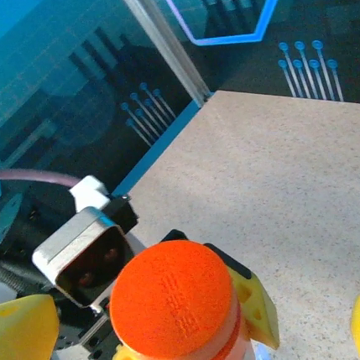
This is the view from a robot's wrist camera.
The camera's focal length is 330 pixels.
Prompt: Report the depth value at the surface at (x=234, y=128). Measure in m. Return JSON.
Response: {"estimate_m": 0.752}

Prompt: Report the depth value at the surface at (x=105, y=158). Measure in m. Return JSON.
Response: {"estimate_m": 0.859}

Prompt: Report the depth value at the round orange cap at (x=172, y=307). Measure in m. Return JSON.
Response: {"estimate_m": 0.121}

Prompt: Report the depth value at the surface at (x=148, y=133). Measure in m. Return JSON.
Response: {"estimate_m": 0.913}

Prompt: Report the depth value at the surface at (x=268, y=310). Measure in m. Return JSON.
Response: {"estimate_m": 0.177}

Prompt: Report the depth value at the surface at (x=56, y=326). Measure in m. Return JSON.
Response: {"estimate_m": 0.097}

